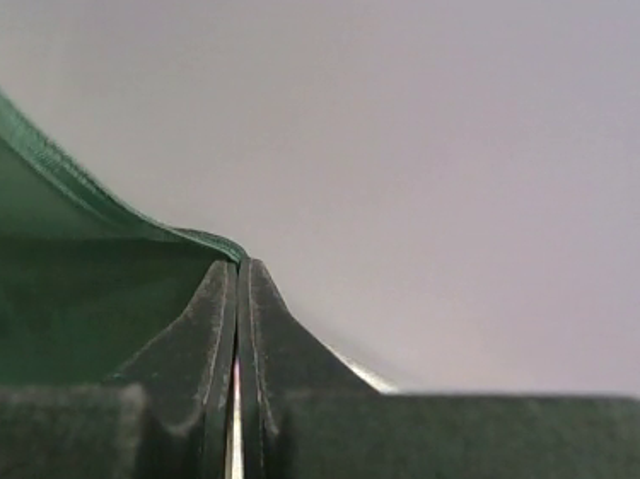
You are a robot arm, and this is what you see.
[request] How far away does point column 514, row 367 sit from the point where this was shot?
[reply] 27.2 in.
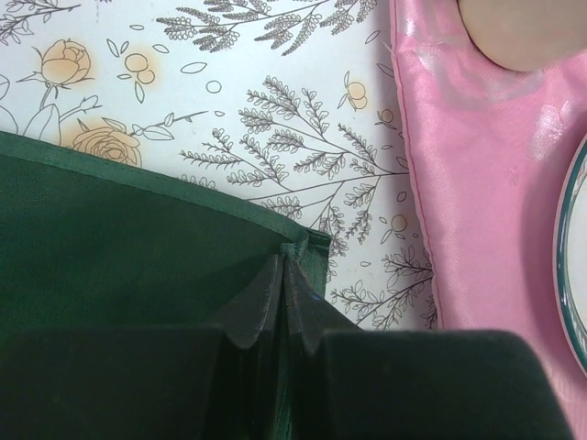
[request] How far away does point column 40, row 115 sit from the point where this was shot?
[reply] 5.4 in.
